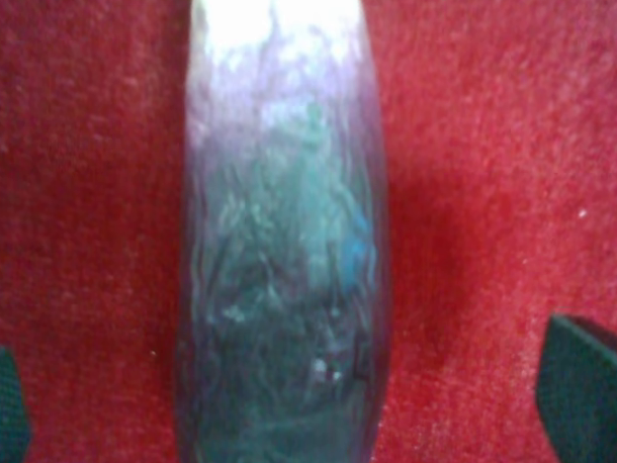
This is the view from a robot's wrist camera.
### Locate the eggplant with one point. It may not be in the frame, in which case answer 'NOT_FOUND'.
(281, 287)

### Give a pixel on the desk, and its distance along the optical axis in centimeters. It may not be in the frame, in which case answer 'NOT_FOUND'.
NOT_FOUND

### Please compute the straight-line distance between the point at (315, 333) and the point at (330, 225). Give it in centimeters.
2.0 centimeters

